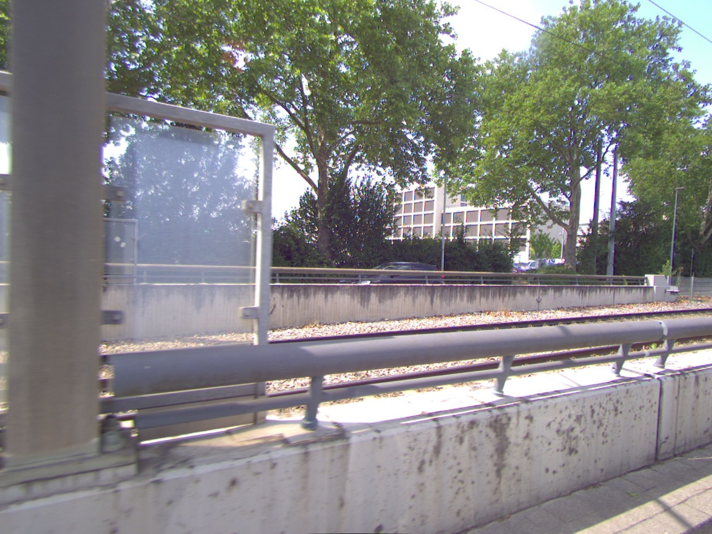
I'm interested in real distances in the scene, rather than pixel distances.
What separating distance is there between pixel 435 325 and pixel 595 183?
104 ft

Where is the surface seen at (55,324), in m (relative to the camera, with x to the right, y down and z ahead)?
(-5.70, 1.06, 8.37)

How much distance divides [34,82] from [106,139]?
313 millimetres

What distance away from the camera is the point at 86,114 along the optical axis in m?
1.44

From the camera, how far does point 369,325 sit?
10.8 metres

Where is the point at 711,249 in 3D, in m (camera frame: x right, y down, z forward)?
(36.83, -1.70, 44.99)

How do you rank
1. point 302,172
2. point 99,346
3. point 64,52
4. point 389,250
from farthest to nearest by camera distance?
1. point 389,250
2. point 302,172
3. point 99,346
4. point 64,52

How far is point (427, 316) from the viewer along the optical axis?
41.1ft

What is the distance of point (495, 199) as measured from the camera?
3217 cm

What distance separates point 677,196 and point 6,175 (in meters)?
57.4

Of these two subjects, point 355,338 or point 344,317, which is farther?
point 344,317

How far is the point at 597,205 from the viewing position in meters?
35.9

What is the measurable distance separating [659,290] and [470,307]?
12.3 m

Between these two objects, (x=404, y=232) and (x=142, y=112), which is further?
(x=404, y=232)

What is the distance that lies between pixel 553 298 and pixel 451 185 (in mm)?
21275

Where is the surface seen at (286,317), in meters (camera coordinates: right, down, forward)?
(-1.71, 1.20, 10.80)

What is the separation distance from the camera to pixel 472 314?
13074 mm

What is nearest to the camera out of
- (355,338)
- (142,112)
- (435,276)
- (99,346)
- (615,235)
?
(142,112)

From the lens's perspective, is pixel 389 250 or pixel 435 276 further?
pixel 389 250

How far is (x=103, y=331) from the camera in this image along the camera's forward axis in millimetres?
8785

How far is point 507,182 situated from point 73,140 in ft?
100

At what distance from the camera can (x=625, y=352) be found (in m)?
3.08

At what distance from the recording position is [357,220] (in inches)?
960
